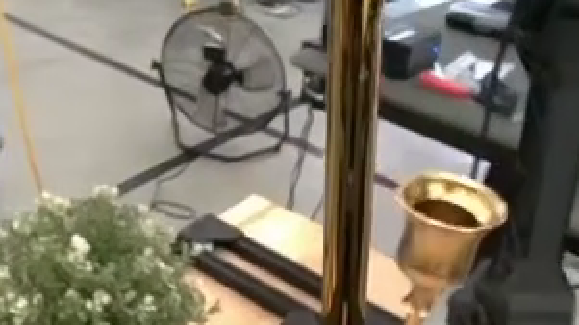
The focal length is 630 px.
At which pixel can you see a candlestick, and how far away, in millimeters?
(352, 160), 91 millimeters

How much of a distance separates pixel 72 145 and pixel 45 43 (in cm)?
120.9

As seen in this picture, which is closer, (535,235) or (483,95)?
(535,235)

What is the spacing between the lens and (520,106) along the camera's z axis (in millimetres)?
913

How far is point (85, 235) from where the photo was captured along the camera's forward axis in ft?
1.467

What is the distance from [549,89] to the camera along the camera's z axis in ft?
1.626

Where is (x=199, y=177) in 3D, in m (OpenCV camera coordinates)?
(-0.367, 0.066, 2.520)

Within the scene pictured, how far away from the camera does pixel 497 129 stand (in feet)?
2.843

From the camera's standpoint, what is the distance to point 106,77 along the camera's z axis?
10.658 feet

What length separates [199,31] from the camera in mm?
2661

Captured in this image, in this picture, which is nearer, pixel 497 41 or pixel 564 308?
pixel 564 308

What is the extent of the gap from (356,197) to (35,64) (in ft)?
11.491

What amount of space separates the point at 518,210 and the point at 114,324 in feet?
1.124

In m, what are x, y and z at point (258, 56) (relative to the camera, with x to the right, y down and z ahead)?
(-0.132, -0.439, 2.674)

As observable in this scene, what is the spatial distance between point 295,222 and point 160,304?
413mm

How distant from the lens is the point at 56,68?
3271 mm

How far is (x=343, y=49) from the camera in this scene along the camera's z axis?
0.087m

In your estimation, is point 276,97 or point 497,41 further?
point 276,97
